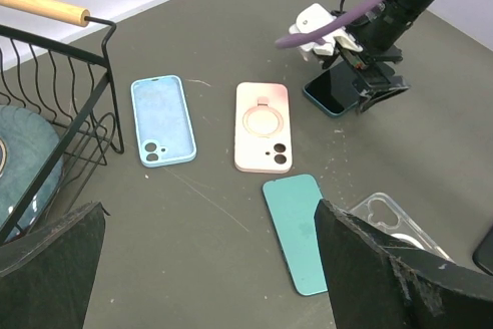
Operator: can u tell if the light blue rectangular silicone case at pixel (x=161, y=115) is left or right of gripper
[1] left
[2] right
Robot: [1]
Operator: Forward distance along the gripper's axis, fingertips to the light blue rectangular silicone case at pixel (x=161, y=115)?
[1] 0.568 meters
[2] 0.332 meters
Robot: [2]
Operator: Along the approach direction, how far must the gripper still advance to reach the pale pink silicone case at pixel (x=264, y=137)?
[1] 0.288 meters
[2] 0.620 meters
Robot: [1]
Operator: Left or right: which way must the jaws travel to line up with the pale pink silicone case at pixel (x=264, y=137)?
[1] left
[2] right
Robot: [2]
